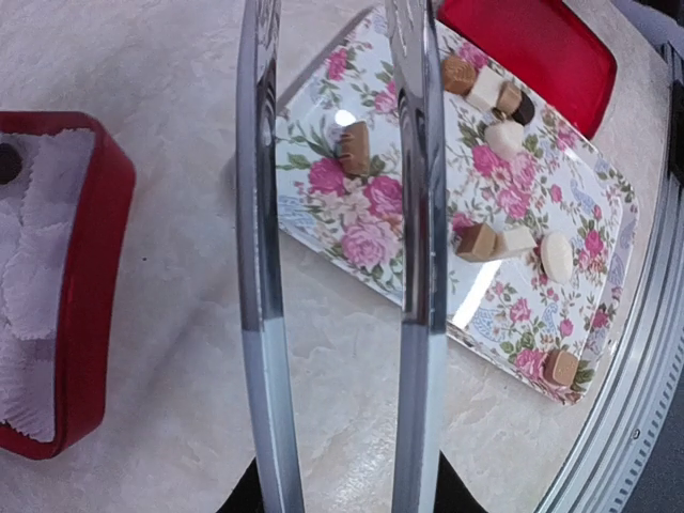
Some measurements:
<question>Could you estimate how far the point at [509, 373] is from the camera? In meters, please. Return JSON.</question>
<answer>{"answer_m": 0.243}</answer>
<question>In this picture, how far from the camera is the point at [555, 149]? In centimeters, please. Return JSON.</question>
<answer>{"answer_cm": 27.8}</answer>
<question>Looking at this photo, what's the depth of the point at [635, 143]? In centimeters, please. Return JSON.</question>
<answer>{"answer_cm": 31.5}</answer>
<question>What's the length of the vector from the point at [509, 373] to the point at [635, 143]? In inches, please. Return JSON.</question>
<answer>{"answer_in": 11.8}</answer>
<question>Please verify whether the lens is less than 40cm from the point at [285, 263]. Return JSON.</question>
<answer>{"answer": true}</answer>
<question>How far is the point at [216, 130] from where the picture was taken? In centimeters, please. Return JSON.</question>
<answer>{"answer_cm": 22.7}</answer>
